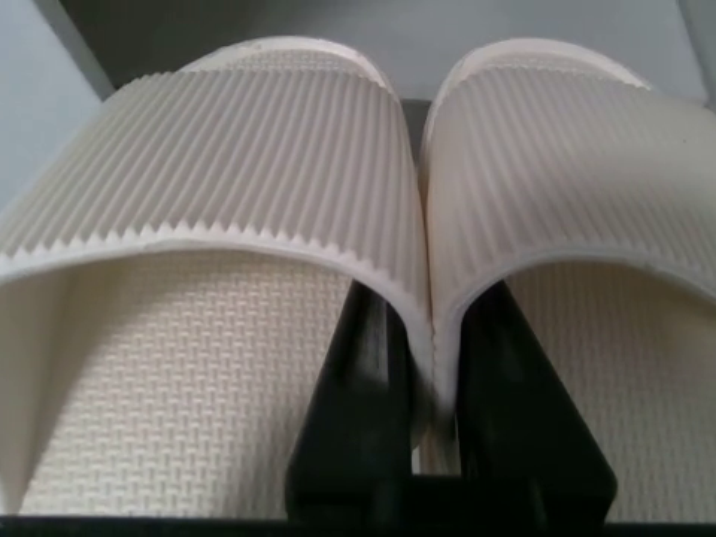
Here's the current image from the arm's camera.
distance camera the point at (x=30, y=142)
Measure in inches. 8.0
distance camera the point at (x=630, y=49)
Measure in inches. 9.0
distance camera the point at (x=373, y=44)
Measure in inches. 9.6
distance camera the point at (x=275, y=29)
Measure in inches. 10.2
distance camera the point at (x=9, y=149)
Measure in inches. 8.3
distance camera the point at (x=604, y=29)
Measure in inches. 9.0
